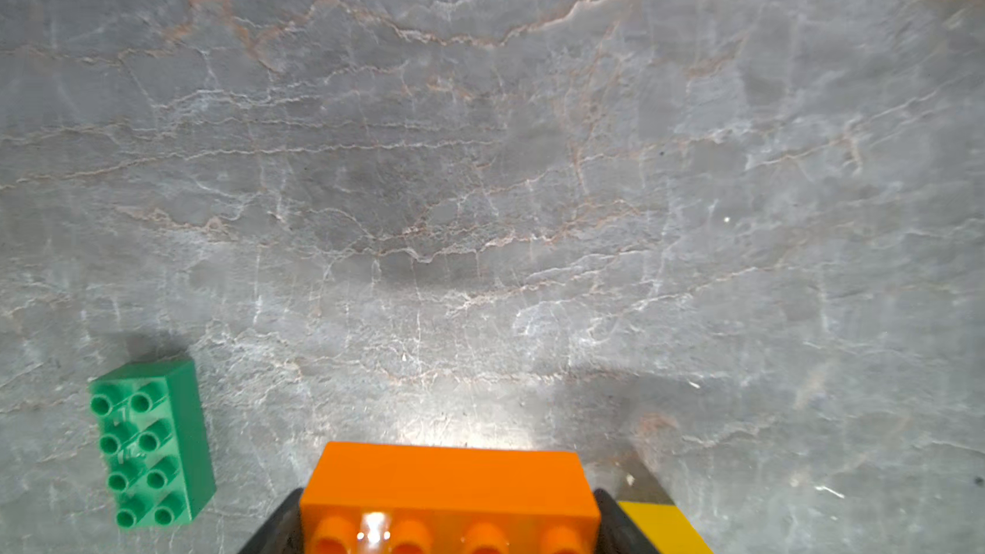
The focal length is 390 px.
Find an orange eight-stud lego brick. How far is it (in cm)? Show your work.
Location: (454, 537)
Endpoints: (303, 534), (595, 534)
Span in the image = 595 - 303 = 292 px
Real span ≈ 6.2 cm
Depth = focal length × real span / span in the image = 390 × 6.2 / 292 = 8.3 cm
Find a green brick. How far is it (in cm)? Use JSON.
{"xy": [144, 404], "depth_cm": 16.0}
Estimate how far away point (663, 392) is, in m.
0.183
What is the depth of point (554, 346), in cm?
17.8
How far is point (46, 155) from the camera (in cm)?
16.1
